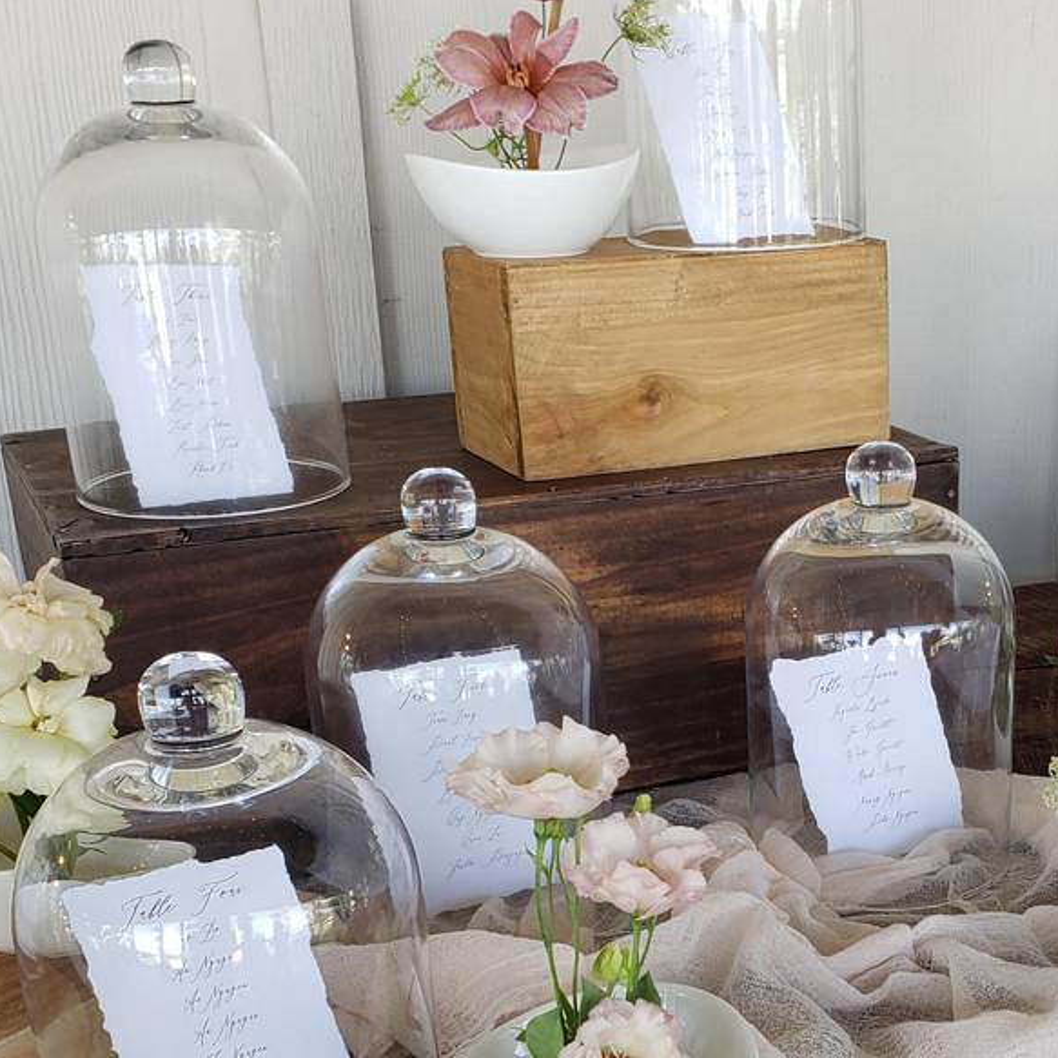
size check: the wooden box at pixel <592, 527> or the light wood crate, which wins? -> wooden box
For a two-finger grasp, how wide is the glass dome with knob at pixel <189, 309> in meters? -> 0.16
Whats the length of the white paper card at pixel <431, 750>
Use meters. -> 0.14
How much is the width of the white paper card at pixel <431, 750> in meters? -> 0.09
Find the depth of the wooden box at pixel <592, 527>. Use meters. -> 1.36
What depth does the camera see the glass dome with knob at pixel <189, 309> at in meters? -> 1.29
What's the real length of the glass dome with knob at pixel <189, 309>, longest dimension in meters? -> 0.28
